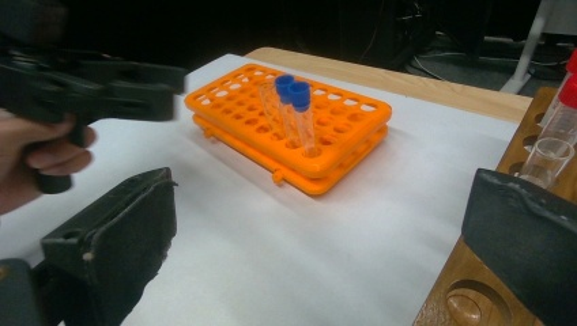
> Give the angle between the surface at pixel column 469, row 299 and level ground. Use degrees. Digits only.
1
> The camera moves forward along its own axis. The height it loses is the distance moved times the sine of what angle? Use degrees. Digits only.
41
